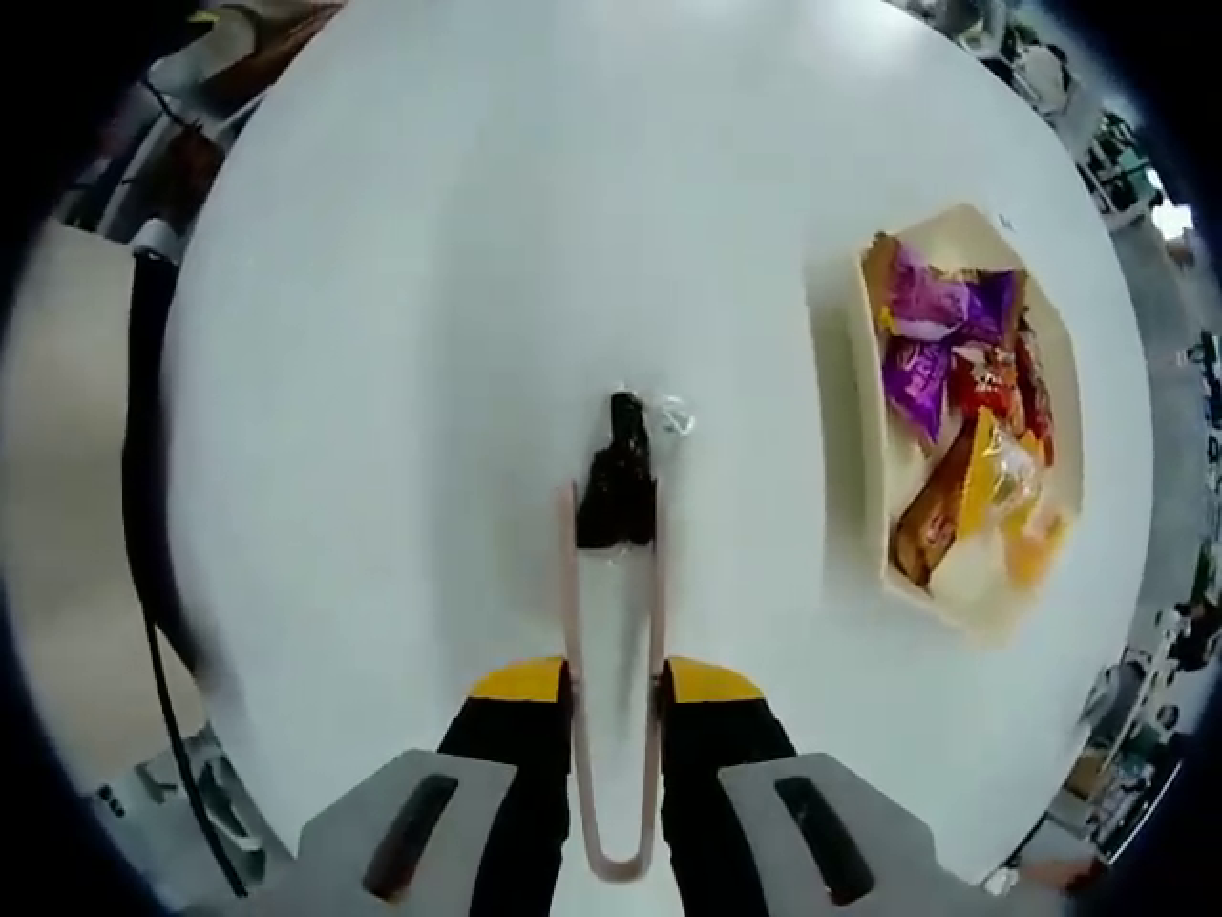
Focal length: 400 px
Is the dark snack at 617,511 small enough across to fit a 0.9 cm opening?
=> No
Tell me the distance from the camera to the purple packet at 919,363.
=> 11.7 cm
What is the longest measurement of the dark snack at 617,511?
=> 4.9 cm
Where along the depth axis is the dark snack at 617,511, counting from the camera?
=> 13.0 cm
